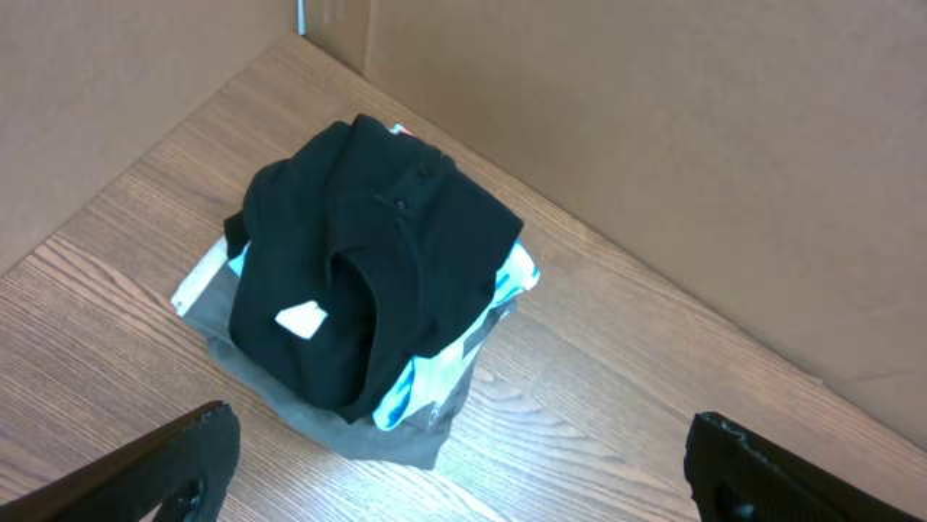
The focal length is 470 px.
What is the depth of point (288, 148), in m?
0.579
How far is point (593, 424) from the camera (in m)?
0.562
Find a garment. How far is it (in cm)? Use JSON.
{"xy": [381, 237], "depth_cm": 34.5}
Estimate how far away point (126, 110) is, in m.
0.468
